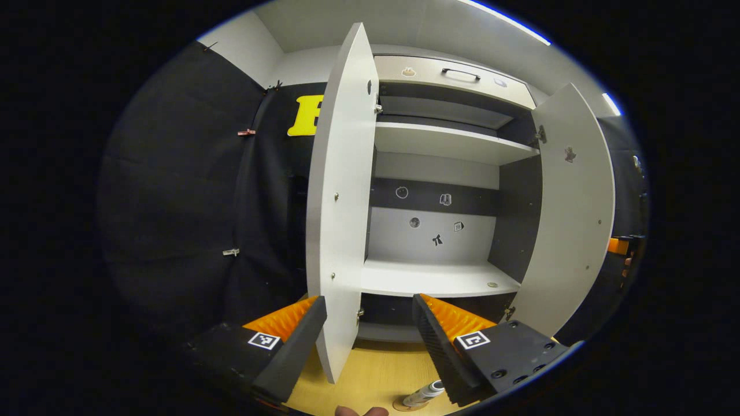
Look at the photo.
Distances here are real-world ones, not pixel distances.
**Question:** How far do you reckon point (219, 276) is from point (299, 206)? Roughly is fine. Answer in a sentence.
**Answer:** From point (219, 276) to point (299, 206) it is 63 cm.

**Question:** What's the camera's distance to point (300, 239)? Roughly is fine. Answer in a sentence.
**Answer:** Point (300, 239) has a depth from the camera of 93 cm.

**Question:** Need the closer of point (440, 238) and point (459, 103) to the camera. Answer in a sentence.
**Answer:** For point (440, 238) versus point (459, 103), closer to the camera is point (459, 103).

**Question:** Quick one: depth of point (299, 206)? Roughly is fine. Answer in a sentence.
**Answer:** Seen from the camera, point (299, 206) lies at a depth of 92 cm.

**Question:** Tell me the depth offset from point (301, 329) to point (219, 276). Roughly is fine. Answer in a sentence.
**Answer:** The difference in camera distance, point (219, 276) minus point (301, 329), is 57 cm.

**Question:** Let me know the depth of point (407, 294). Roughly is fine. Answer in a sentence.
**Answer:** From where the picture was taken, point (407, 294) is about 42 cm away.

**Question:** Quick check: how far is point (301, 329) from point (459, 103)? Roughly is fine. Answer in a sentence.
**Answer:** Taking depth into account, point (301, 329) and point (459, 103) are 69 cm apart.

